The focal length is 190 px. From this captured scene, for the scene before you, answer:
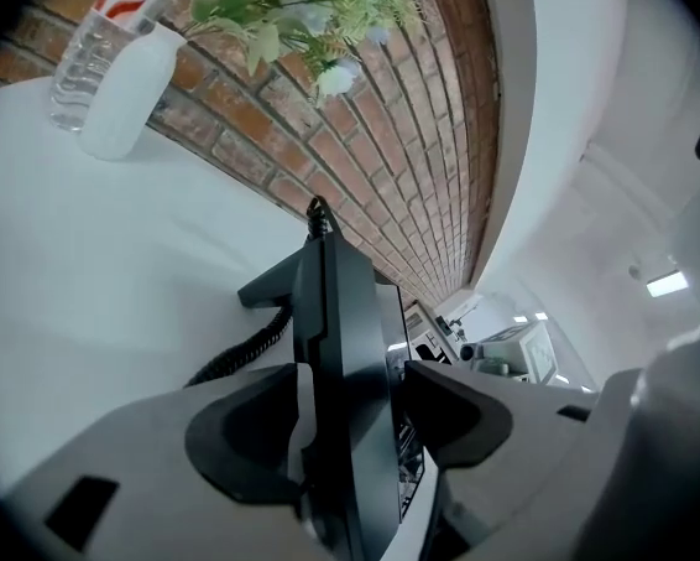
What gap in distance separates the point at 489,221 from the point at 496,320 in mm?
3964

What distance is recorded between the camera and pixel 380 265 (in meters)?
0.808

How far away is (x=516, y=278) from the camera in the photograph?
7.696 ft

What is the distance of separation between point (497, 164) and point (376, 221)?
1.915 feet

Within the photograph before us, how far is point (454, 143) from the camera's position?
0.439 metres

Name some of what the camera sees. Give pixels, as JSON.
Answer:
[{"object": "water bottle", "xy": [85, 51]}]

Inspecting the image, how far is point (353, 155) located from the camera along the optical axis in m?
0.358

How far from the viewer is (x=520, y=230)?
106.2 centimetres

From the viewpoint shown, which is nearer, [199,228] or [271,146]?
[199,228]

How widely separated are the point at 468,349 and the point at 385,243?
1.797ft

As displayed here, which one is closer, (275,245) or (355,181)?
(275,245)

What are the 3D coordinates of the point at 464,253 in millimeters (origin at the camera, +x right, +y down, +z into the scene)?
(879, -205, 1293)

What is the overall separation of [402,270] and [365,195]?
58.1 cm

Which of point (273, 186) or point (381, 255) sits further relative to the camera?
point (381, 255)

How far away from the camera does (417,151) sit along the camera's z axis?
0.418 meters

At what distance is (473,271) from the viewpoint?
1974mm

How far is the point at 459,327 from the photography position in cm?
441.8

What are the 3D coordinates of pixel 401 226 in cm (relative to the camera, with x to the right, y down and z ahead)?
(18.7, -19.9, 65.1)
